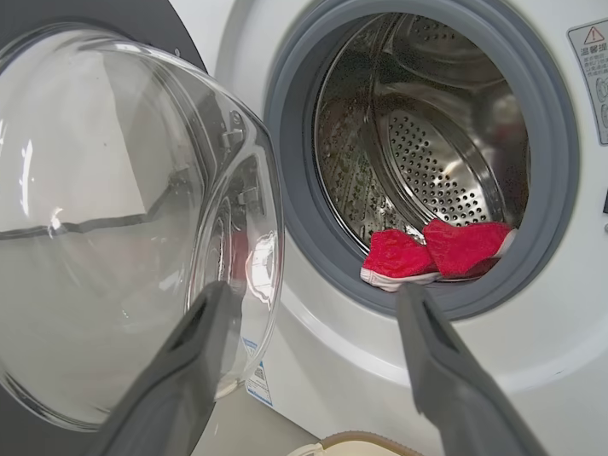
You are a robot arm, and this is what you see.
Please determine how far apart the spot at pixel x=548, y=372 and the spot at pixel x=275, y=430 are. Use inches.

18.6 in

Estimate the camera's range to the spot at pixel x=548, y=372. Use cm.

36.1 cm

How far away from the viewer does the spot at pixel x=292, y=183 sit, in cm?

51.8 cm

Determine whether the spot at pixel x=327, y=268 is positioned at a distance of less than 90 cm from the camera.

yes

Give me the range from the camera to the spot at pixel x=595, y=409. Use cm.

33.8 cm

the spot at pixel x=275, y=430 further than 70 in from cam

no

